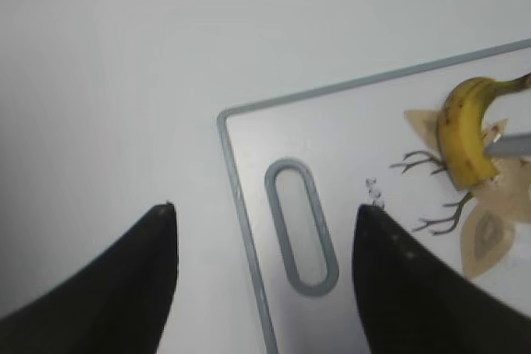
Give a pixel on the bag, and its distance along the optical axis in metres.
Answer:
not in the image
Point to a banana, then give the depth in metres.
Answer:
column 466, row 128, 0.349 m
